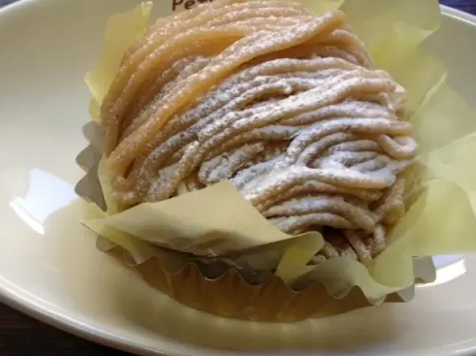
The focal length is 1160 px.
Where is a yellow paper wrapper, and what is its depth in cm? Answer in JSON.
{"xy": [263, 252], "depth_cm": 24.5}
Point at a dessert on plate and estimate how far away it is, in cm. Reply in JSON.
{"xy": [294, 145], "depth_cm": 24.6}
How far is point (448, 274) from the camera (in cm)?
27.5
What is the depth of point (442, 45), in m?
0.30
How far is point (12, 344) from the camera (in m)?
0.27
